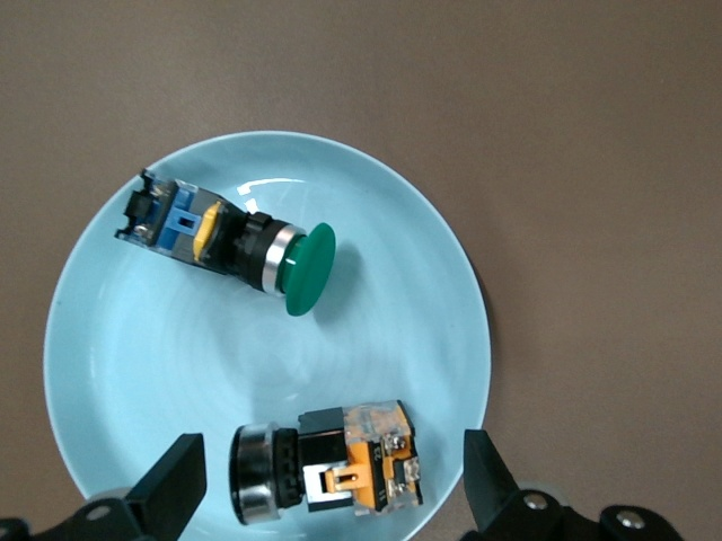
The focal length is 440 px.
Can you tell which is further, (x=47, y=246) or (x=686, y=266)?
(x=47, y=246)

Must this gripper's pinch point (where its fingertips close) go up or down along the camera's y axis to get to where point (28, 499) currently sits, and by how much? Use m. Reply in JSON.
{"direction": "down", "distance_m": 0.042}

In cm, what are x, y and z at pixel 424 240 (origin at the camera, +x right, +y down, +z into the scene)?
(2.5, -1.4, 18.2)

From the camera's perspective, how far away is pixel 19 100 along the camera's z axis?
8.52 inches

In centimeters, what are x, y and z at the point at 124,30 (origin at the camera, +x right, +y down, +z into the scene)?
(-11.8, -12.1, 21.3)

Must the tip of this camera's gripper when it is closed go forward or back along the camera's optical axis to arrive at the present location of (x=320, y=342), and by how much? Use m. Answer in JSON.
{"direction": "forward", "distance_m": 0.027}

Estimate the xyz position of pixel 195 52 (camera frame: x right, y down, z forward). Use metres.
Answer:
(-0.081, -0.108, 0.209)

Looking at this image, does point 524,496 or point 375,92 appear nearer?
point 524,496

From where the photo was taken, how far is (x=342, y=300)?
0.191 meters

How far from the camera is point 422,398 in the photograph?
18.4 centimetres

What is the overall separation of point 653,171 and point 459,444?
0.460ft

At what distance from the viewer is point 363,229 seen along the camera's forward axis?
0.191m

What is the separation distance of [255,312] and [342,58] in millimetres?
124

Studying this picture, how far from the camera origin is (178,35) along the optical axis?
8.28 inches

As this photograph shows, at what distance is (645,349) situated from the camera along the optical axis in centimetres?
17.9

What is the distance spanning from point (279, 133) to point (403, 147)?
0.179ft

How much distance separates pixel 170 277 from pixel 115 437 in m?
0.075

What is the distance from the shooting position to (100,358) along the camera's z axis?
0.197m

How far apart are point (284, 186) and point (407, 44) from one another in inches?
3.39

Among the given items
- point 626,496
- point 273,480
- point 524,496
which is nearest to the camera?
point 524,496

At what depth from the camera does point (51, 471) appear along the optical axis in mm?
201

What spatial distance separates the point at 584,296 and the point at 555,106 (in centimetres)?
8.4

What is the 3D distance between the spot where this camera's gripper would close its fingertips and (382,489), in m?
0.024

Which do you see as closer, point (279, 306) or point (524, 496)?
point (524, 496)

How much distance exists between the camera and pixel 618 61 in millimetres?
188

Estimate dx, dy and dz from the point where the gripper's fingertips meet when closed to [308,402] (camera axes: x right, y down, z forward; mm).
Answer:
(-14, -7, 25)

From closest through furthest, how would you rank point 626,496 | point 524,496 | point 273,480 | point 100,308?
point 524,496
point 273,480
point 626,496
point 100,308
